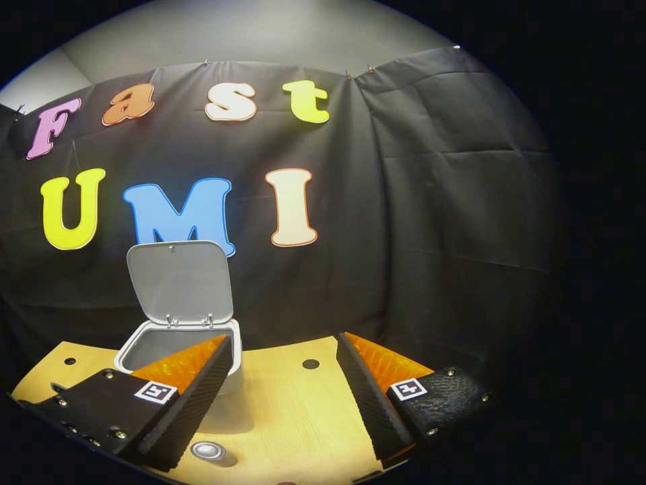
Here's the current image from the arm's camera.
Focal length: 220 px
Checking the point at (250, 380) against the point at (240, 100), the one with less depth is the point at (250, 380).
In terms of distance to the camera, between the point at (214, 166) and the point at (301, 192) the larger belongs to the point at (301, 192).
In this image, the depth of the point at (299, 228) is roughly 74.5 centimetres.
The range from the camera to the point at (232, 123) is 60.2 centimetres.
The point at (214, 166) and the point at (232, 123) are 20.3 centimetres apart.
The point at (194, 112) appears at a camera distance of 52.7 centimetres.
